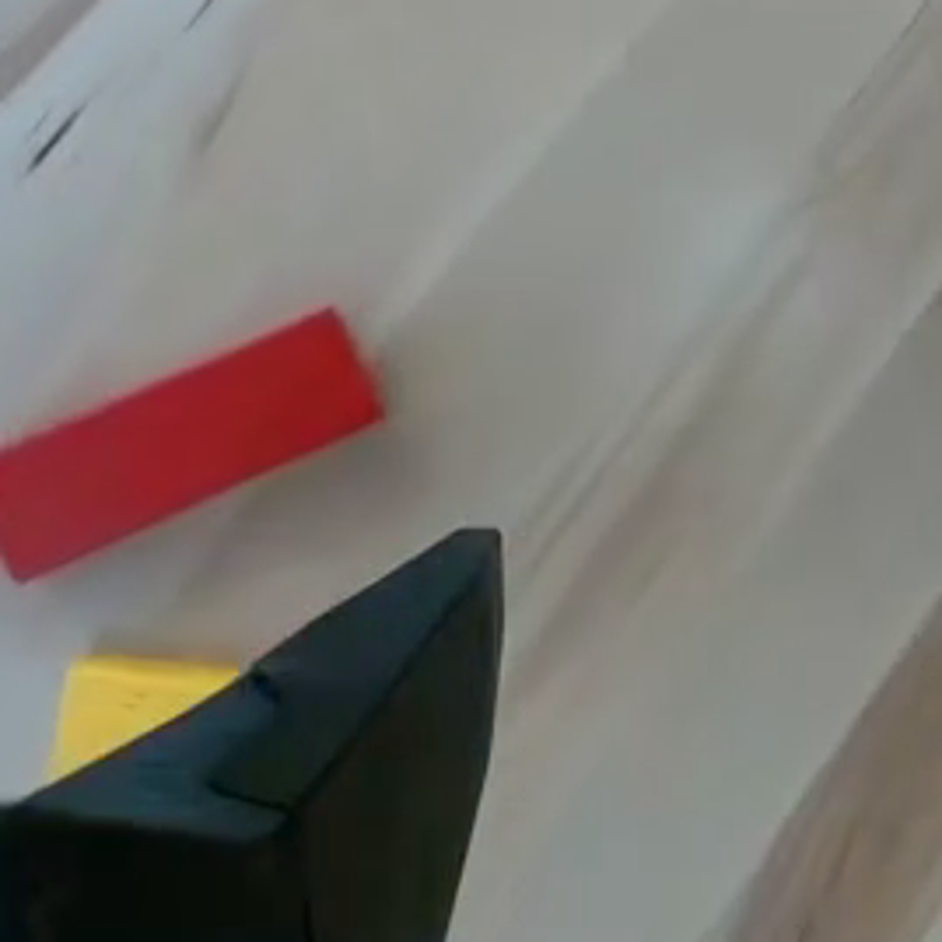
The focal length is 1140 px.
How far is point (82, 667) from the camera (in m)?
0.214
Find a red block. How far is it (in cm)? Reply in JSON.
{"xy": [173, 439], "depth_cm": 21.7}
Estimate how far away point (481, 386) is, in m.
0.243
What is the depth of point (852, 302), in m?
0.262
